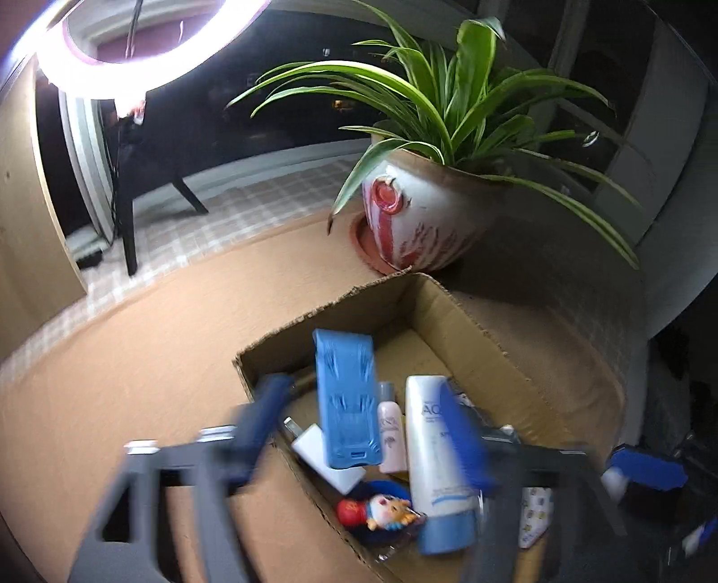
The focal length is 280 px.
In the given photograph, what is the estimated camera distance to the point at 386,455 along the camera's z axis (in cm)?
17.5

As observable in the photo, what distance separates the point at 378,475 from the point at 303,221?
1.040 feet

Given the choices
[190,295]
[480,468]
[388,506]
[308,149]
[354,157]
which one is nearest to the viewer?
[480,468]

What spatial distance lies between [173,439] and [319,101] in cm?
57.7

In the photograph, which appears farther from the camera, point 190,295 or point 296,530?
point 190,295

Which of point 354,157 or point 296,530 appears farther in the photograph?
point 354,157

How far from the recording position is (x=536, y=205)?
0.57 m

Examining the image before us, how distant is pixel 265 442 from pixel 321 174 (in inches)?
19.00

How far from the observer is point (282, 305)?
0.889 ft

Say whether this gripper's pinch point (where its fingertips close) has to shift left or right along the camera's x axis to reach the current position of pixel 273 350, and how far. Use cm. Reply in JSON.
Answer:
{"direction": "left", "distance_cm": 6.1}

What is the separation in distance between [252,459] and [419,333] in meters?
0.22

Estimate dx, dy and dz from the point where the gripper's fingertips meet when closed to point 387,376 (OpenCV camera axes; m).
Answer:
(0.024, 0.028, 0.103)

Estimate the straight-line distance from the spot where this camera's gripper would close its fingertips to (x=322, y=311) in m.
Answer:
0.08

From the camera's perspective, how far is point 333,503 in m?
0.16

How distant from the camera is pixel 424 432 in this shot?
183 mm

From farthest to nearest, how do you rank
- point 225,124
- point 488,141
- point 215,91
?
1. point 225,124
2. point 215,91
3. point 488,141

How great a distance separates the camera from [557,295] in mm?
360

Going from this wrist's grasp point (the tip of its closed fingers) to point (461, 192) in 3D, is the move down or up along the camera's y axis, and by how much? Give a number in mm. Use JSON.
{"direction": "up", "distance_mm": 127}

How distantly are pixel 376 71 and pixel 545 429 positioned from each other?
277 mm

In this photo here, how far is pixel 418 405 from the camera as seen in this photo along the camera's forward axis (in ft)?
0.65

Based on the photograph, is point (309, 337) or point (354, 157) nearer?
point (309, 337)

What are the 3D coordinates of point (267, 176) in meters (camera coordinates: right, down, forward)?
(-0.163, -0.226, 0.432)

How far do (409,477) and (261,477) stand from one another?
0.11 meters

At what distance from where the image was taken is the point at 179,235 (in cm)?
31.6

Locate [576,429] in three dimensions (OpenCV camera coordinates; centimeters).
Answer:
(25.4, 14.6, 22.3)

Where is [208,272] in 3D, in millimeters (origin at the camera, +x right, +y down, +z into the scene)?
(-173, -37, 281)

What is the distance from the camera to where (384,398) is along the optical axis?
0.20 m
